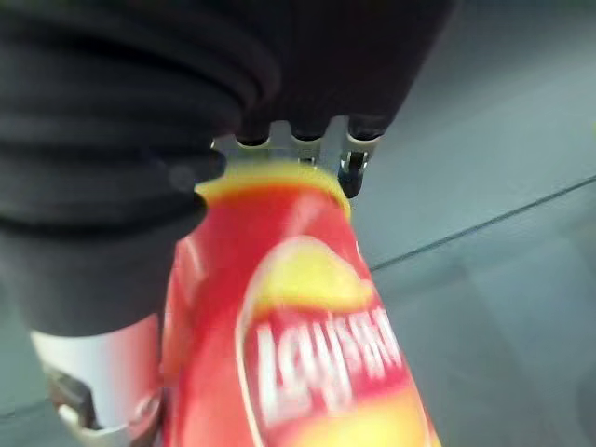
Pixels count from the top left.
Who's farther from the camera here, the spot at column 88, row 427 or the spot at column 496, row 218?

spot at column 496, row 218

How distant is the spot at column 226, row 312 from the spot at column 240, row 170, in m? Digits only.

0.051

What's the distance from my viewpoint to the spot at column 145, row 351, in m? Digits only.

0.071

Please estimate how far the spot at column 255, row 388 lies from the spot at column 88, row 427. Answer in m. Digits only.

0.037

Find the real distance, not the image one, between the spot at column 145, row 351 and the spot at column 541, row 220. Answer in m. Digits only.

0.345

please estimate depth for the spot at column 541, row 220
Answer in m. Digits only.

0.275

From the camera, how far is the spot at column 226, row 312, in m? Digits only.

0.082

How far back from the lens is the spot at column 255, row 388, in m? Digits only.

0.074

